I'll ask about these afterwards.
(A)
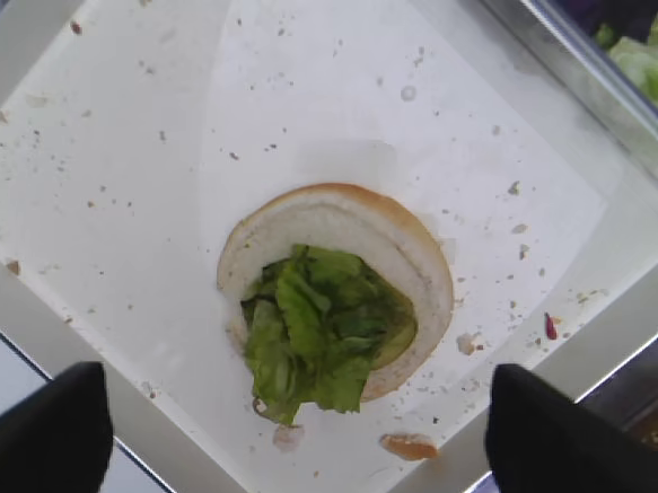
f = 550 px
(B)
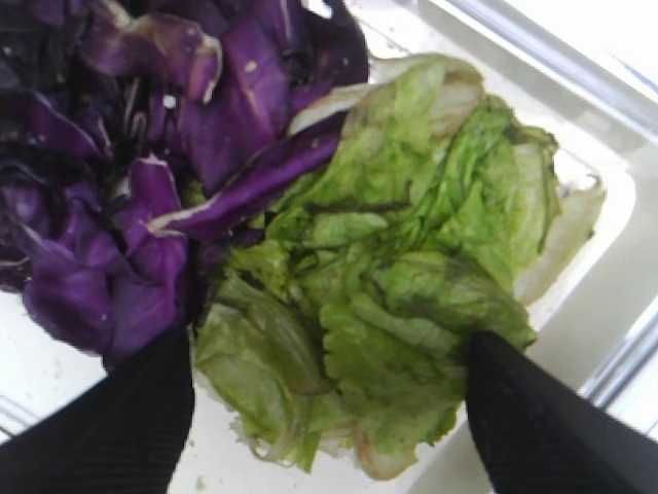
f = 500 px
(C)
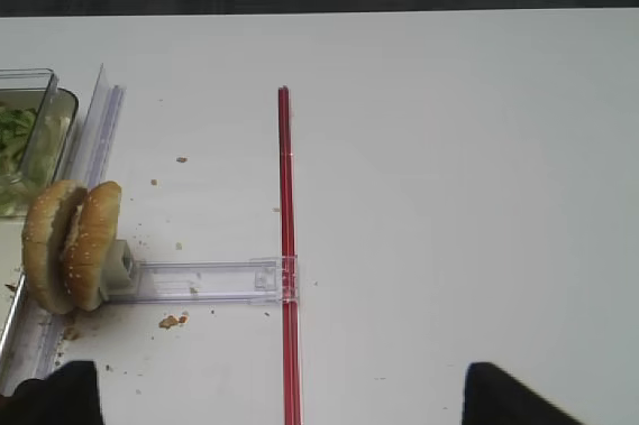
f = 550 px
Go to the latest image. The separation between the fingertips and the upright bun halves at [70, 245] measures 25.9 centimetres.
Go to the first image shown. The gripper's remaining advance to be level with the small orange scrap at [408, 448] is 9.1 centimetres.
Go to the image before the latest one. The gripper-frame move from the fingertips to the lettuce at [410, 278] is 1.8 centimetres to the right, 2.3 centimetres up and 0.2 centimetres forward.
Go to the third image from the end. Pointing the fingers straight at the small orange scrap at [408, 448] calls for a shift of 4.7 centimetres to the right and 9.1 centimetres down.
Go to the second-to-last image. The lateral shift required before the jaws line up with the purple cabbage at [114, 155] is 5.5 centimetres to the left.
